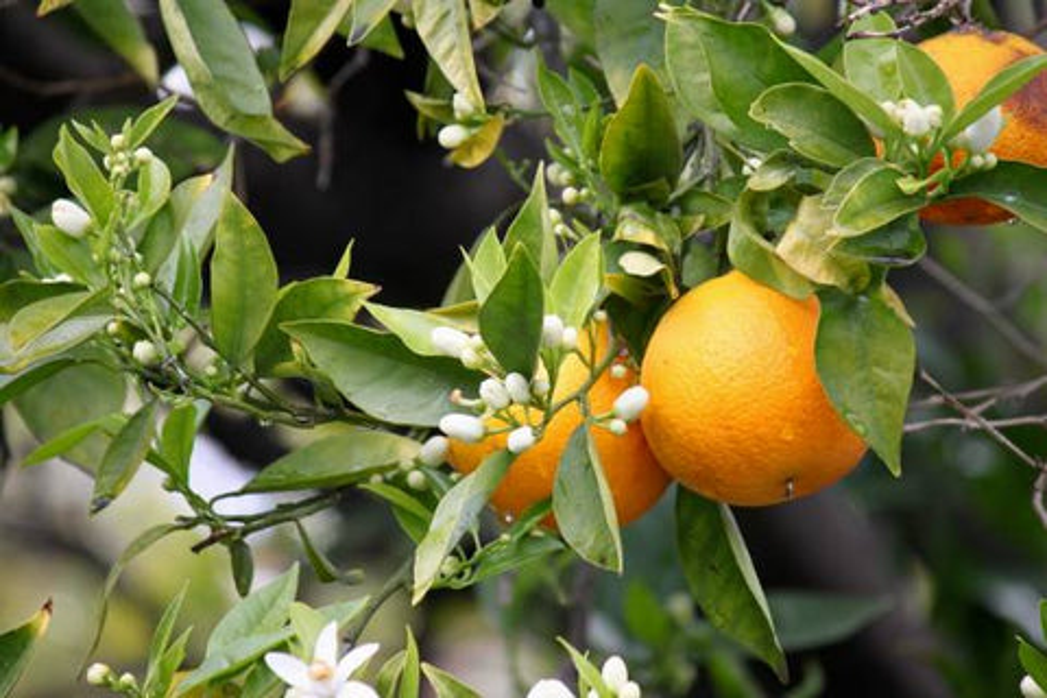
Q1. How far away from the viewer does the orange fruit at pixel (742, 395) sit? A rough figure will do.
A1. Roughly 87 centimetres from the viewpoint.

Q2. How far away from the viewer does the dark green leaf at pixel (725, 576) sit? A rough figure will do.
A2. Roughly 94 centimetres from the viewpoint.

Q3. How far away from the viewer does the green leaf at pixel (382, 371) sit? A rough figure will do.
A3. Roughly 89 centimetres from the viewpoint.

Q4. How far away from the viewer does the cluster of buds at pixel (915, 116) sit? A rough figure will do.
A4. Roughly 82 centimetres from the viewpoint.

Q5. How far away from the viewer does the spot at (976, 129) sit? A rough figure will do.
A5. Roughly 83 centimetres from the viewpoint.

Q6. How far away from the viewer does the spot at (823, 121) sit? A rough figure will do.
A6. Roughly 84 centimetres from the viewpoint.

